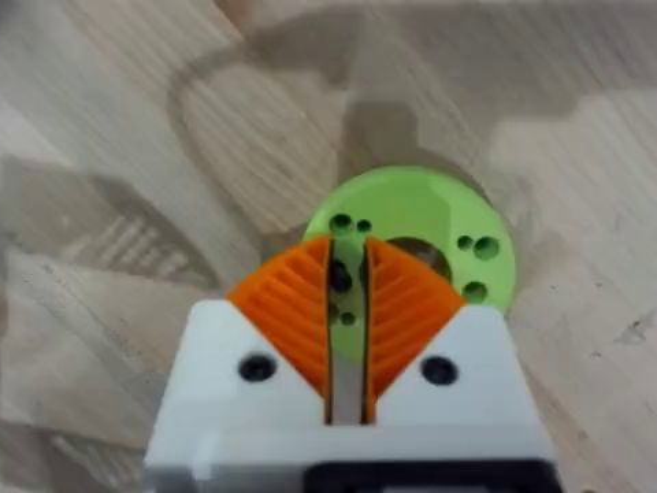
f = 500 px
The depth of point <646, 247> is 8 inches.
The estimated depth of point <159, 258> from the camera is 9 inches.
The camera sees point <624, 219> at a depth of 8 inches.
The distance between the lens and point <574, 343> is 9 inches.
Measured from the camera, point <285, 80> is 8 inches away.
